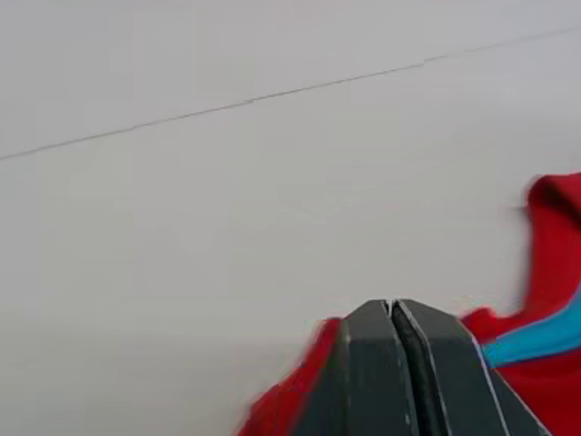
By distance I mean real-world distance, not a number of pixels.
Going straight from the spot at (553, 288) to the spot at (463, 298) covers 1 inch.
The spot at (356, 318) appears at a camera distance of 3 inches.
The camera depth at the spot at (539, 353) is 6 inches.
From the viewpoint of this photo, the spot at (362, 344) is 3 inches away.
